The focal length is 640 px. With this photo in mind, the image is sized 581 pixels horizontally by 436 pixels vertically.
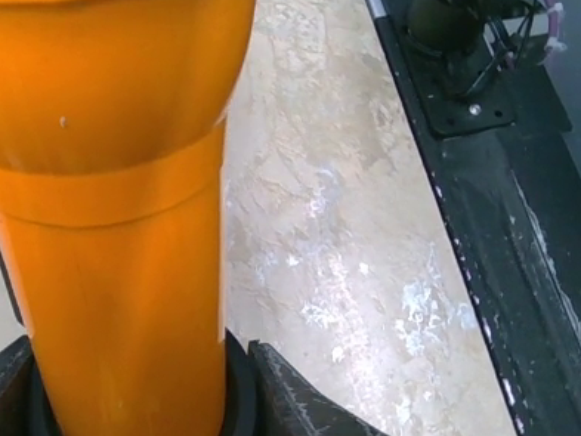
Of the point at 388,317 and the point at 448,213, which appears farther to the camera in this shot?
the point at 448,213

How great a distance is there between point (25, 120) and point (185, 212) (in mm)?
25

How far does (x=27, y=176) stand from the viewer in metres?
0.073

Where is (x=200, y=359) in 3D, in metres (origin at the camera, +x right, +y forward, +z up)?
(-0.015, 0.101, -0.023)

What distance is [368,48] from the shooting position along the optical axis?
23.07 inches

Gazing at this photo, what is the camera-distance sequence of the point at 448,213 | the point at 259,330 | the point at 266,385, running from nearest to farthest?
the point at 266,385 → the point at 259,330 → the point at 448,213

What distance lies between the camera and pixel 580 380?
1.570 ft

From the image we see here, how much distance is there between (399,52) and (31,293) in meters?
0.534

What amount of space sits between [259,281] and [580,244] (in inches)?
9.63

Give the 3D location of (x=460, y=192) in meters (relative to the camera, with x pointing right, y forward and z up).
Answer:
(0.130, 0.531, 0.019)

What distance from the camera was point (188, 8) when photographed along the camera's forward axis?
0.217 feet

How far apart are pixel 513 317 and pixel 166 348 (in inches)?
17.40

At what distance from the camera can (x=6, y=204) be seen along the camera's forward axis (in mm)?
77

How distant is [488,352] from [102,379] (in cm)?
43.3

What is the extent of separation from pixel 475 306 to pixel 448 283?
0.083 feet

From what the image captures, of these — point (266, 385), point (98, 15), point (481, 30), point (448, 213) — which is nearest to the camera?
point (98, 15)

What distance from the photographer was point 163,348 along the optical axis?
93 mm

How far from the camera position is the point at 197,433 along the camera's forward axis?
107 millimetres

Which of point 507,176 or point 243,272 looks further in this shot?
point 507,176

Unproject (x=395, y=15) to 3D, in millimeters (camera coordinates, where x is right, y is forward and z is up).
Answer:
(89, 592, 177)

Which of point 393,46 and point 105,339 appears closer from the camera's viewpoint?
point 105,339

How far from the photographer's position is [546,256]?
1.689 ft

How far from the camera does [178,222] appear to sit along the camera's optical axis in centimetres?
8.3
